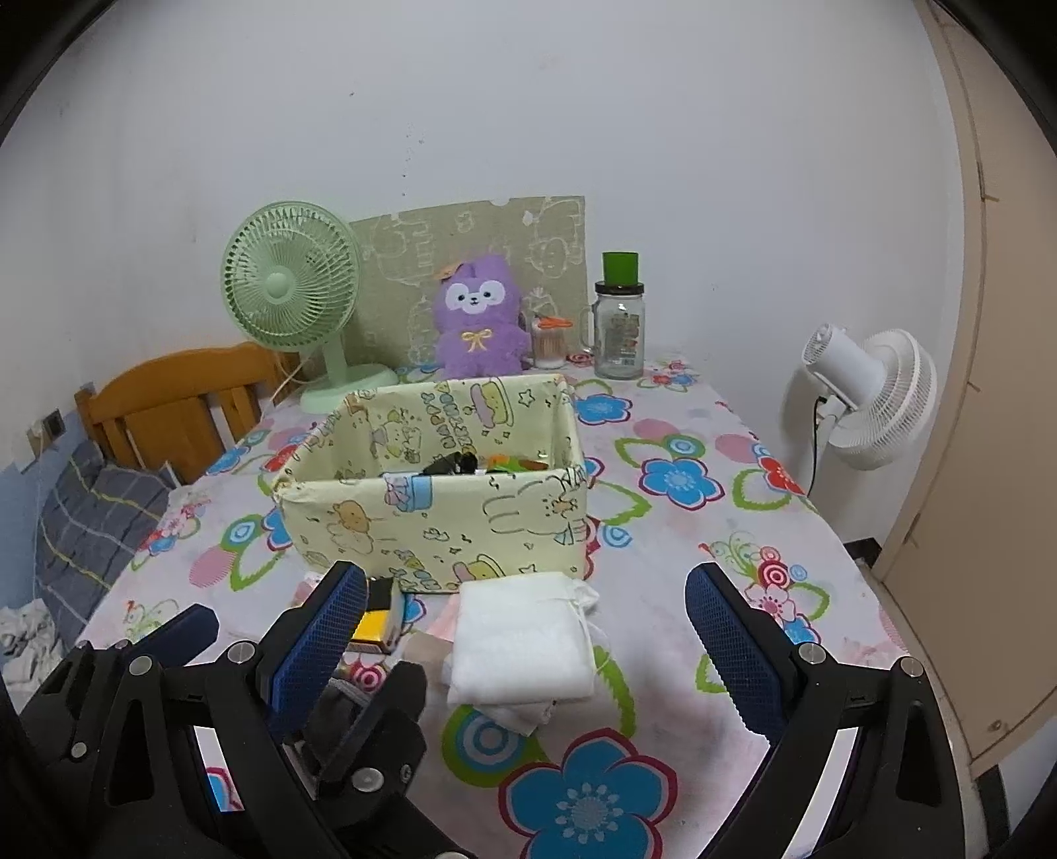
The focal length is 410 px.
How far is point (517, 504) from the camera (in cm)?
21.7
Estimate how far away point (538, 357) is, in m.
0.634
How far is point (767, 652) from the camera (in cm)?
6.6
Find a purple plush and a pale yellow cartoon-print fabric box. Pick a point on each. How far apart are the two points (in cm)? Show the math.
Purple plush: at (479, 302), depth ~ 56.7 cm
Pale yellow cartoon-print fabric box: at (354, 496), depth ~ 21.3 cm
Difference in the image plane ~ 24.5 cm
Depth difference = 56.7 - 21.3 = 35.4 cm
Straight-line distance = sqrt(difference in the image plane**2 + depth difference**2) = sqrt(24.5**2 + 35.4**2) = 43.1 cm
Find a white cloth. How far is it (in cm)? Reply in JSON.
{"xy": [522, 639], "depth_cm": 18.7}
